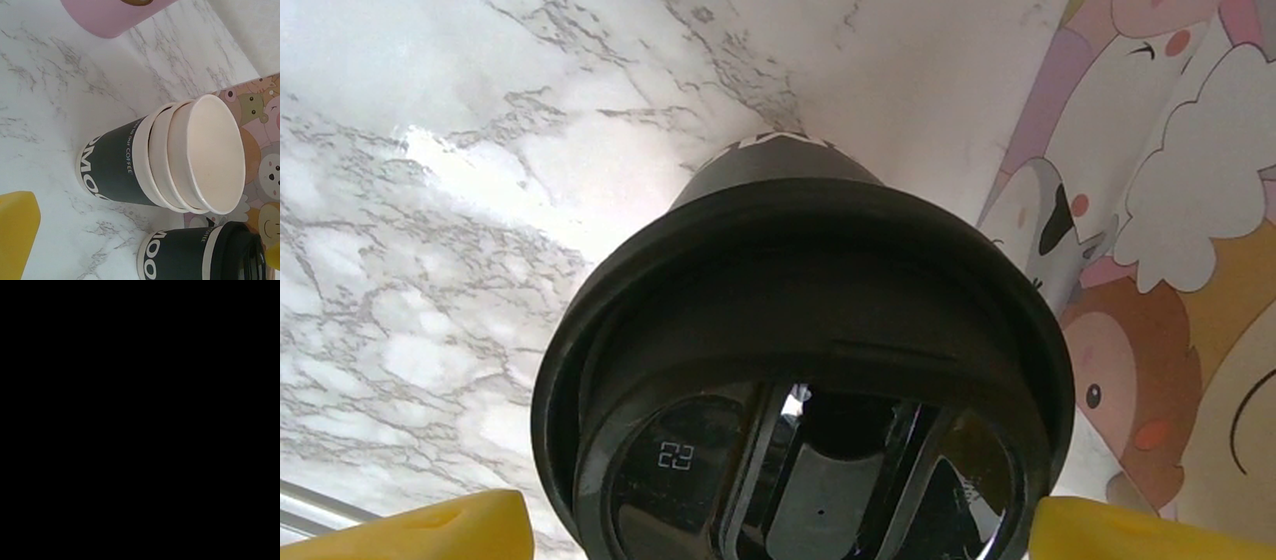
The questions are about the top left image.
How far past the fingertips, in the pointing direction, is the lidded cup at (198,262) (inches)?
3.1 in.
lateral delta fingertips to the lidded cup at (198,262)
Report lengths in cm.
Right 2.3 cm.
